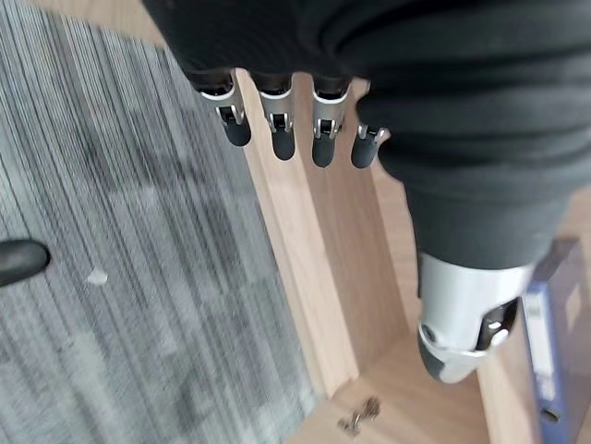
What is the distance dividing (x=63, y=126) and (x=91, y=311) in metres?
0.312

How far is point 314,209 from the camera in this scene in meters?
0.700

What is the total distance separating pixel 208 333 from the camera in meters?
0.606

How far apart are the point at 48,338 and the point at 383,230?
2.510 ft

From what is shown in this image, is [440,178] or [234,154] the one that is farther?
[234,154]

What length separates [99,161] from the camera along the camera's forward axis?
19.88 inches

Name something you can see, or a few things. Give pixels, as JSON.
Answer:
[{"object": "dark folder", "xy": [544, 362]}]

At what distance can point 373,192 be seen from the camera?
0.818 meters

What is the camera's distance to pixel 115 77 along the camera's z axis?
52.5 cm

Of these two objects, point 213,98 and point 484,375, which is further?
point 484,375

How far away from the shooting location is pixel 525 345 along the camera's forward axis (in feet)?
1.386

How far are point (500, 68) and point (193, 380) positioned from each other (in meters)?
0.672

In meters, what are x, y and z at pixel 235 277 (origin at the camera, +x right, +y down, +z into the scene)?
(-0.149, 0.089, 0.646)

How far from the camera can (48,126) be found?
0.466m

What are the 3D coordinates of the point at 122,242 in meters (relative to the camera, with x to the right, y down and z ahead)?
(-0.324, 0.008, 0.522)

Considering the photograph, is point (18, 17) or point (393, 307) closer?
point (18, 17)

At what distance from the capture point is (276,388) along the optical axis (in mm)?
694

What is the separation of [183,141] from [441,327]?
0.623m
